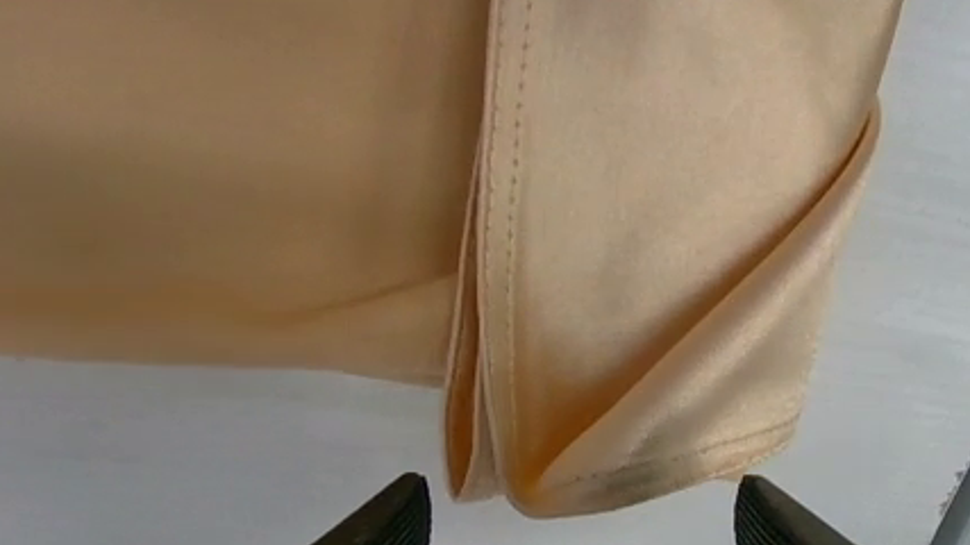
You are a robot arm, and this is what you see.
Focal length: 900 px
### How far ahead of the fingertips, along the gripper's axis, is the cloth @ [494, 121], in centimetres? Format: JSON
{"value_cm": 5.3}

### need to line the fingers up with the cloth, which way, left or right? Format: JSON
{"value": "left"}

